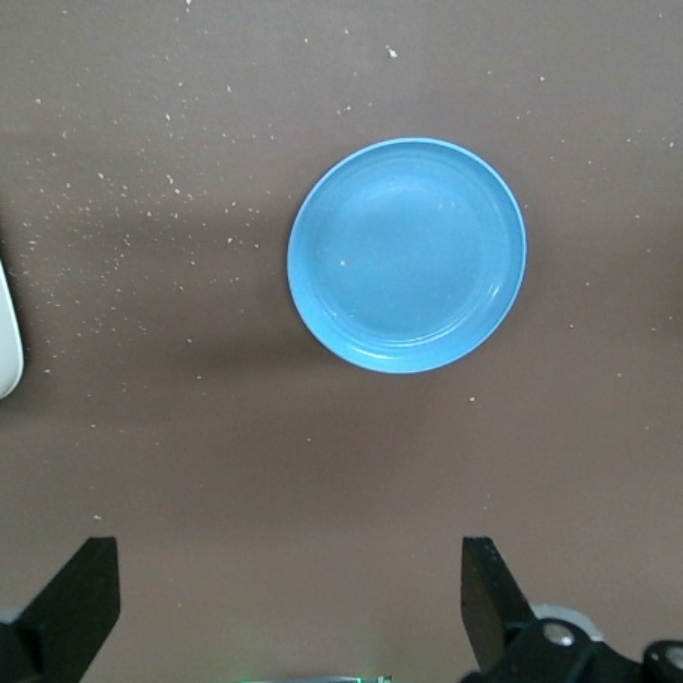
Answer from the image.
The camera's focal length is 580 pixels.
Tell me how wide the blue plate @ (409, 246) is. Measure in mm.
The width across the blue plate @ (409, 246) works out to 198 millimeters.
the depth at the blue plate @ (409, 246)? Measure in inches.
The z-distance from the camera to the blue plate @ (409, 246) is 19.4 inches.
